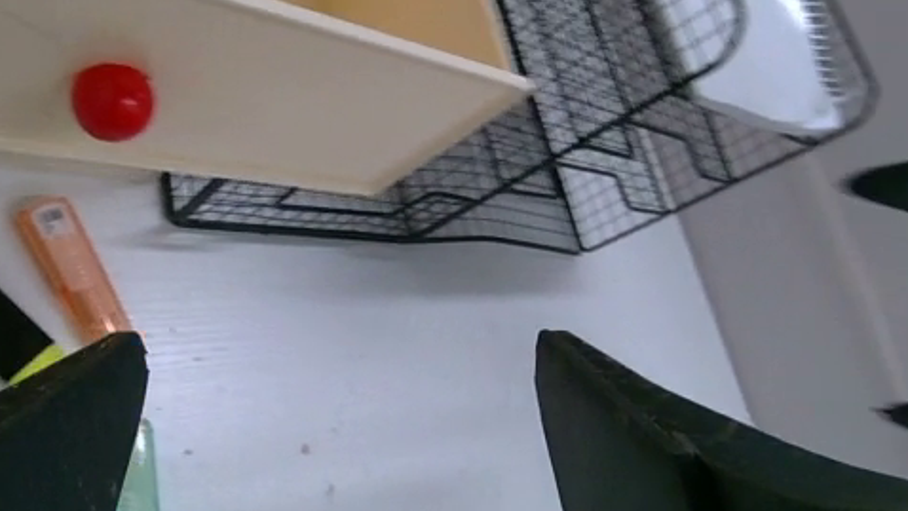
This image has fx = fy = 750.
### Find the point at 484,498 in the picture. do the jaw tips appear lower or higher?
higher

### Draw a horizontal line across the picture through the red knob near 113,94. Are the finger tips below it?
yes

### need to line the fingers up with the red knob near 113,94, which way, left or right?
left

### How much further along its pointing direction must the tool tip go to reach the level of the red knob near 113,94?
5.4 cm

